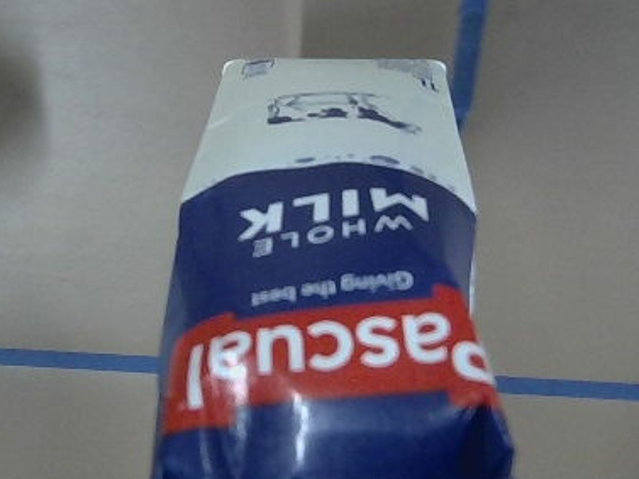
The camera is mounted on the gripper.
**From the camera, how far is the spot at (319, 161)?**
The camera is 0.176 meters from the spot at (319, 161).

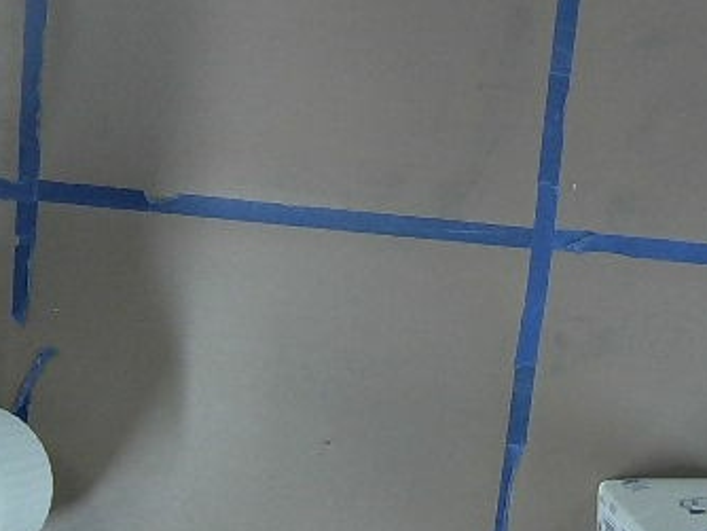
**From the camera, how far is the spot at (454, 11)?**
The camera is 0.462 meters from the spot at (454, 11).

